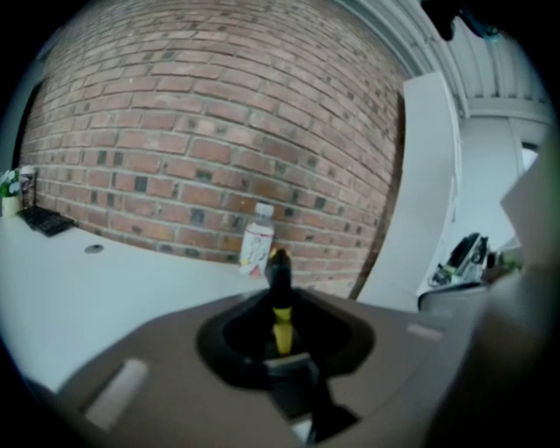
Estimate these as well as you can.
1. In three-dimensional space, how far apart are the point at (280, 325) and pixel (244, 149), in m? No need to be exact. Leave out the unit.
0.37
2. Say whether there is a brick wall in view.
Yes, a brick wall rises behind the table.
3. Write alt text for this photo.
A fisheye view from a gripper shows a white table with a bottle on it in front of a brick wall.
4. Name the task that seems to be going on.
Possibly reaching toward a bottle
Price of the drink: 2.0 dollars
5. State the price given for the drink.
2.0 dollars
